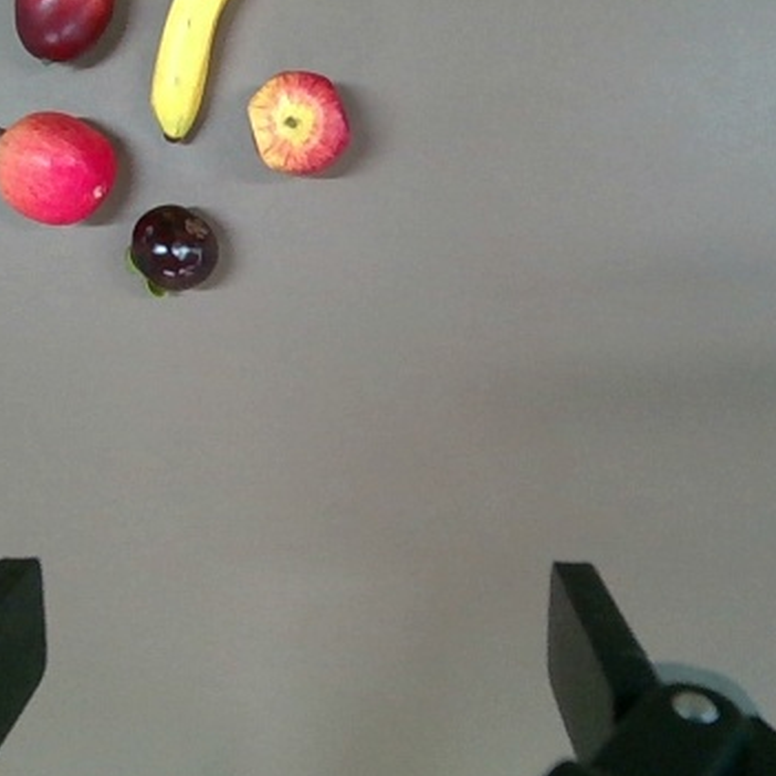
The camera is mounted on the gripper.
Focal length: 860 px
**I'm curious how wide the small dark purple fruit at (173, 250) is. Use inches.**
2.4 inches

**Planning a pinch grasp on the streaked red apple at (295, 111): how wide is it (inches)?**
2.4 inches

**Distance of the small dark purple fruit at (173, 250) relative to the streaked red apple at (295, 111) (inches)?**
4.9 inches

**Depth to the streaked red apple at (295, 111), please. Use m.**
0.555 meters

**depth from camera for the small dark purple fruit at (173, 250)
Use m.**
0.582 meters

